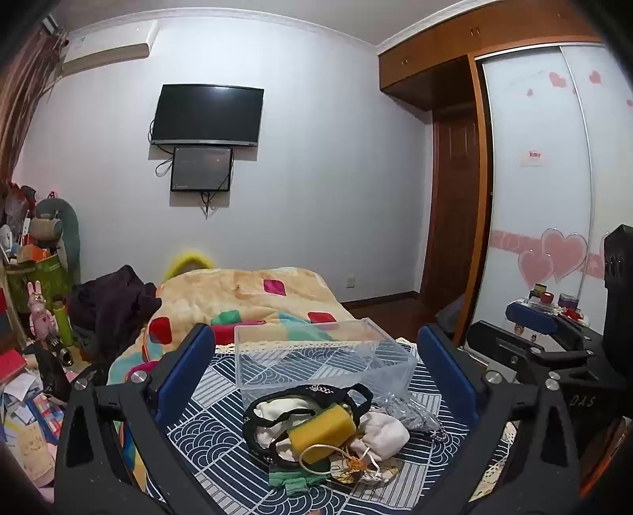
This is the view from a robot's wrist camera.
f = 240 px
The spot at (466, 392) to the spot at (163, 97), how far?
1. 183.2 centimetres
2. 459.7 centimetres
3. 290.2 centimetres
1. 183.2 centimetres
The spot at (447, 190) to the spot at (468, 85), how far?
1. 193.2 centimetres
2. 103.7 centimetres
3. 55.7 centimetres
2. 103.7 centimetres
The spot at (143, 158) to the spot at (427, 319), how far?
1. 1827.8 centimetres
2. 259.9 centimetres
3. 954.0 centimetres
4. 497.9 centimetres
2. 259.9 centimetres
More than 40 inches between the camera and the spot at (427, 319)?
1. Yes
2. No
1. Yes
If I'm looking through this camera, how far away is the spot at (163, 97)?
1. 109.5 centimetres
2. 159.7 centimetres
1. 109.5 centimetres
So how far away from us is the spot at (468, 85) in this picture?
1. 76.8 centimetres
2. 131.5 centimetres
2. 131.5 centimetres
